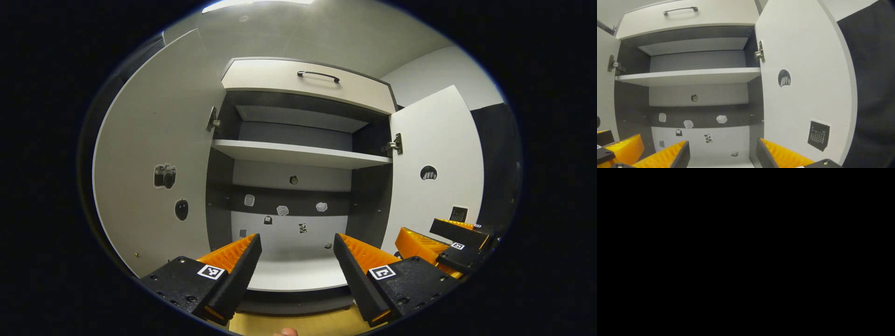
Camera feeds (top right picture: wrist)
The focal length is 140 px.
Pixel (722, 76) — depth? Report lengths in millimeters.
374 mm
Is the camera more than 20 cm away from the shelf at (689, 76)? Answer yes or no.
yes
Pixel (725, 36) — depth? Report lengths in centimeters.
41.4 cm
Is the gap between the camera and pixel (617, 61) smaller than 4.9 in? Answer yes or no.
no
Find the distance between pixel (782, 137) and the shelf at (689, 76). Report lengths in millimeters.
294 mm
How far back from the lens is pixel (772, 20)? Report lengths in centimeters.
25.7 cm
